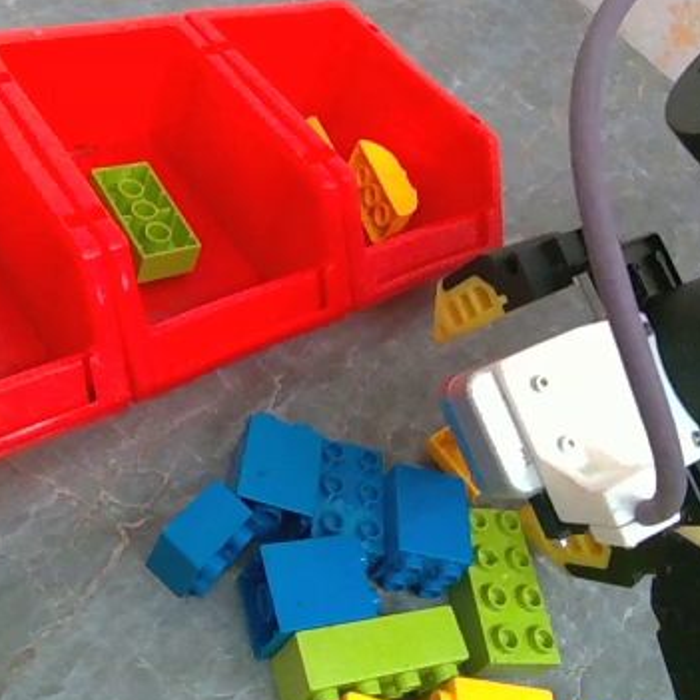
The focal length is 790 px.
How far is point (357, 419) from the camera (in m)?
0.376
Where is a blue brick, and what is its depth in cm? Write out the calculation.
Pixel: (308, 583)
Edges: (245, 608), (366, 568)
Apparent size = √((366 - 245)² + (608 - 568)²) = 127 px
Actual size ≈ 4.8 cm
Distance = focal length · actual size / apparent size = 790 · 4.8 / 127 = 29.9 cm
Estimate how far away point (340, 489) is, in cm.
32.6
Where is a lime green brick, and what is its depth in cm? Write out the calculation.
Pixel: (497, 599)
Edges: (451, 602), (537, 582)
Apparent size = √((537 - 451)² + (602 - 582)²) = 88 px
Actual size ≈ 3.6 cm
Distance = focal length · actual size / apparent size = 790 · 3.6 / 88 = 32.3 cm
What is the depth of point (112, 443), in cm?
33.2
